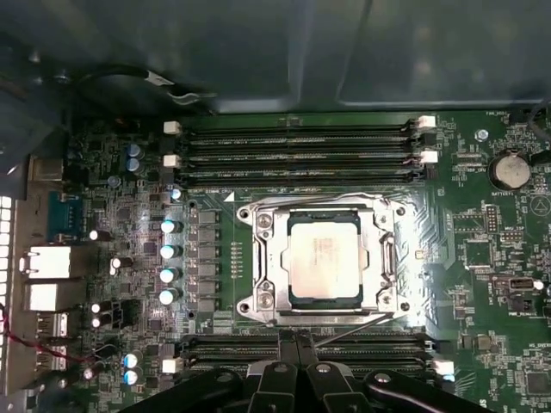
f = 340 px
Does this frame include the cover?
yes
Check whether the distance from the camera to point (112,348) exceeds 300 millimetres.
no
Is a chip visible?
yes
